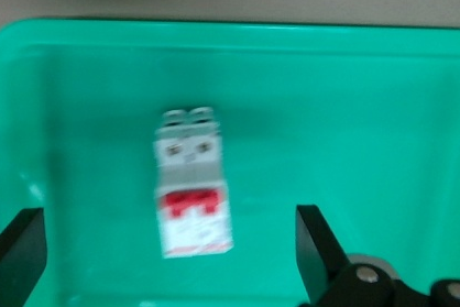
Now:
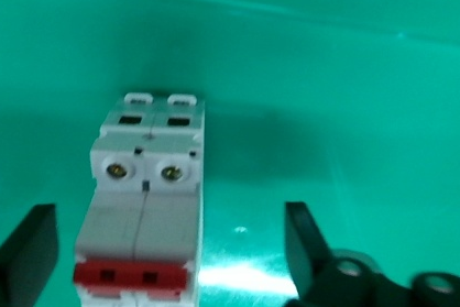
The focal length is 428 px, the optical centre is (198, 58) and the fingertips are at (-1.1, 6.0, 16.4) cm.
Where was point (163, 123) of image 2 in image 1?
[194, 122]
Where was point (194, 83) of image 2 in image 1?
[208, 99]
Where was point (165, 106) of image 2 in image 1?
[192, 114]
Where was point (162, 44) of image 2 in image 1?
[185, 78]
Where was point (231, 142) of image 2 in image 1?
[237, 128]
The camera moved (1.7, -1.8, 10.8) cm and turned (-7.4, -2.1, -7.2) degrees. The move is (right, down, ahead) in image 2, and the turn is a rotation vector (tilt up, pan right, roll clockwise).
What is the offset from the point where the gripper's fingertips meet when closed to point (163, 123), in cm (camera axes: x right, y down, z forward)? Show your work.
Same point in image 1: (194, 122)
Lens distortion: small
Corrected for the turn = (194, 122) rotated by (7.4, 2.1, 7.2) degrees = (205, 66)
Parallax in y = 66 - 123 = -57 px
Pixels from centre = 66 - 58 = 8 px
Depth = (focal length · move down - pixels from centre · move ahead) / parallax = (428 · (-1.8) - 8 · 10.8) / (-57) = (-770.4 - 86.4) / (-57) = -856.8 / (-57) = 15.0 cm
Right of the camera = (x - centre x) · depth / focal length = (163 - 198) · 15.0 / 428 = -1.2 cm
Down from the camera = (y - centre y) · depth / focal length = (123 - 58) · 15.0 / 428 = 2.3 cm
Offset = (right, down, depth) - fingertips = (-1.2, 2.3, 15.0) - (-1.1, 6.0, 16.4) = (-0.1, -3.7, -1.4) cm
Would closing now pinch that exact spot? no
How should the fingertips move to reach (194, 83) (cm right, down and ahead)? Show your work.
Same point in image 1: (208, 99)
Lens distortion: small
Corrected for the turn = (208, 99) rotated by (7.4, 2.1, 7.2) degrees = (222, 46)
Parallax in y = 46 - 83 = -37 px
Pixels from centre = 46 - 58 = -12 px
Depth = (focal length · move down - pixels from centre · move ahead) / parallax = (428 · (-1.8) - (-12) · 10.8) / (-37) = (-770.4 - (-129.6)) / (-37) = -640.8 / (-37) = 17.3 cm
Right of the camera = (x - centre x) · depth / focal length = (194 - 198) · 17.3 / 428 = -0.2 cm
Down from the camera = (y - centre y) · depth / focal length = (83 - 58) · 17.3 / 428 = 1.0 cm
Offset = (right, down, depth) - fingertips = (-0.2, 1.0, 17.3) - (-1.1, 6.0, 16.4) = (0.9, -5.0, 0.9) cm
Would closing now pinch that exact spot? no
